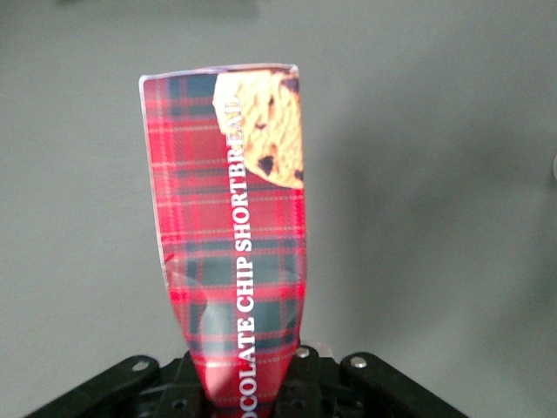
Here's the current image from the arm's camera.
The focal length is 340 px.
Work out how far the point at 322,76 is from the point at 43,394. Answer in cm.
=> 44.1 cm
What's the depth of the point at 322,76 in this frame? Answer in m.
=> 0.303 m
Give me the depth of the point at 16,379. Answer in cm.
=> 36.4 cm
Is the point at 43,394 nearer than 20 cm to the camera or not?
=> nope
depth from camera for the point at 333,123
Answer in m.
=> 0.309 m
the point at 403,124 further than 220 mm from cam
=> yep
